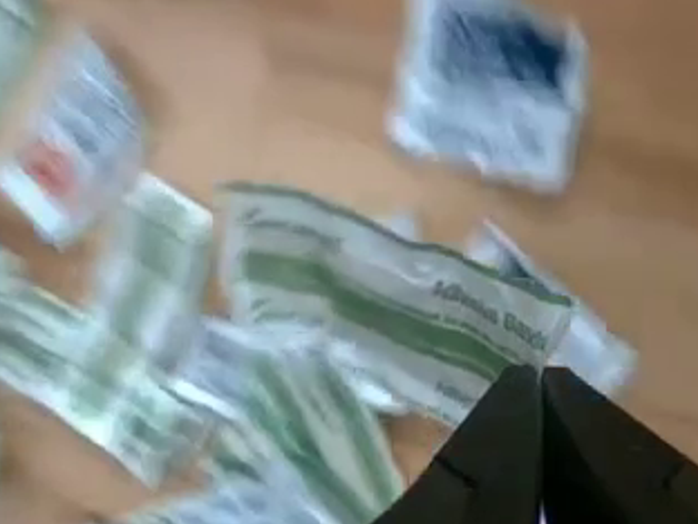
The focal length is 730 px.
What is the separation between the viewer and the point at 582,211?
187mm

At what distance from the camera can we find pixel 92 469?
27.0 cm

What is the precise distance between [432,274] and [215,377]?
0.08 meters

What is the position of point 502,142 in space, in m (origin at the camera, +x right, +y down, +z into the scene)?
(0.042, -0.032, 0.193)

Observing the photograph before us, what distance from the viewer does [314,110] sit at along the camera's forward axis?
21.4cm

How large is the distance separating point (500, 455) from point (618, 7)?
0.14 meters

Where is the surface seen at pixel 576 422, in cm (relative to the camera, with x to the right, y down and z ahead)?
(2.6, 1.8, 8.0)

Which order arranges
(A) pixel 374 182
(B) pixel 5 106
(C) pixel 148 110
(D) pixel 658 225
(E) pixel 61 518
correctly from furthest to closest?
(E) pixel 61 518 > (B) pixel 5 106 > (C) pixel 148 110 > (A) pixel 374 182 > (D) pixel 658 225

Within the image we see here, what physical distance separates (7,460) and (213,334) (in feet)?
0.34

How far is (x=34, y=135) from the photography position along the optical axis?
0.25 meters

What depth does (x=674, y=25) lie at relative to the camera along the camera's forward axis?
0.17 m

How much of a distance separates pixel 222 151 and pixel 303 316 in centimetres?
5.5

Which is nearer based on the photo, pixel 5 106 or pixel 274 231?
pixel 274 231

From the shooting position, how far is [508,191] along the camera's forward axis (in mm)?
194

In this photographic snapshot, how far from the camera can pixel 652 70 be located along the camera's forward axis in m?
0.17

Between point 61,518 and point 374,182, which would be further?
point 61,518

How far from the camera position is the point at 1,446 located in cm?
28.4

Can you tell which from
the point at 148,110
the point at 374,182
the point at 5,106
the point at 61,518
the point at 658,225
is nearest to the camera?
the point at 658,225

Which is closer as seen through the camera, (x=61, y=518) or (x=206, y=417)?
(x=206, y=417)

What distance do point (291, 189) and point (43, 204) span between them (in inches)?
3.51

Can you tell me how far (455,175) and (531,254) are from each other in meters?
0.03

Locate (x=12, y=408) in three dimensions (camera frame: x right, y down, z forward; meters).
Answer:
(-0.116, 0.052, 0.278)

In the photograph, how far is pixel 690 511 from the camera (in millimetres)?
58
